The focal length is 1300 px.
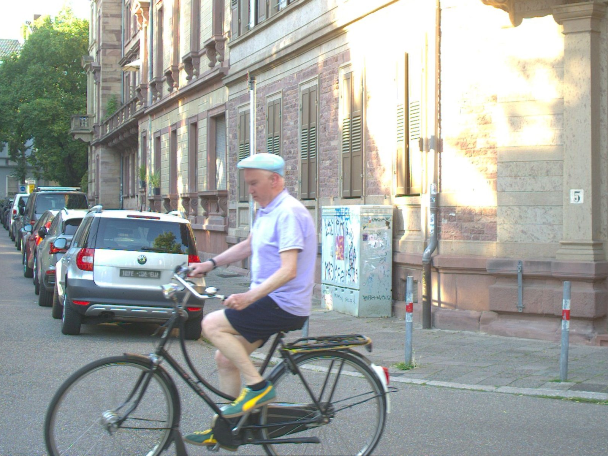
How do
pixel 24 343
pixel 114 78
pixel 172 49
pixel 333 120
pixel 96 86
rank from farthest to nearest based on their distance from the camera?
pixel 96 86 → pixel 114 78 → pixel 172 49 → pixel 333 120 → pixel 24 343

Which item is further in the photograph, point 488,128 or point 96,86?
point 96,86

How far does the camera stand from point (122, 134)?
59439 millimetres

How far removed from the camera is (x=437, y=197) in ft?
58.0

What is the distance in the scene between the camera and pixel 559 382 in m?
12.6

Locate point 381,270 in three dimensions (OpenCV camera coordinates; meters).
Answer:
(1.11, 0.61, 18.68)

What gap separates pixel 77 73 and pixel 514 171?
6381 centimetres

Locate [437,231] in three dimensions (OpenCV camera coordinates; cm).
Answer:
(180, 5, 1767)

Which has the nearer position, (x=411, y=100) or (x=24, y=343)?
(x=24, y=343)

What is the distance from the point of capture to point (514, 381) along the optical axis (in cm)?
1268

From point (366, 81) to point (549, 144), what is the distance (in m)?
5.54

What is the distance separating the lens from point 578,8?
1539 centimetres

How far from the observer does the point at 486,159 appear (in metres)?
16.7

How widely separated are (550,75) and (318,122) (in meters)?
8.39

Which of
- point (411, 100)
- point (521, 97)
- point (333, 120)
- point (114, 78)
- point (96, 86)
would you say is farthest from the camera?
point (96, 86)

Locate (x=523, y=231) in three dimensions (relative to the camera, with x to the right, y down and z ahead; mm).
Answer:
(2727, 47, 16254)

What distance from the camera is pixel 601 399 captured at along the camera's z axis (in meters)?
11.8

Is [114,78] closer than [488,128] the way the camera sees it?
No

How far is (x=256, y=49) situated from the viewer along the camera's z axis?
29368 mm

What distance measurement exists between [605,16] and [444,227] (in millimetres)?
3540

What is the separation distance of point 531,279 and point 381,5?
5568 mm

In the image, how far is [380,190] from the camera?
66.4 ft

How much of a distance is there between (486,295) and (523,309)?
74 centimetres
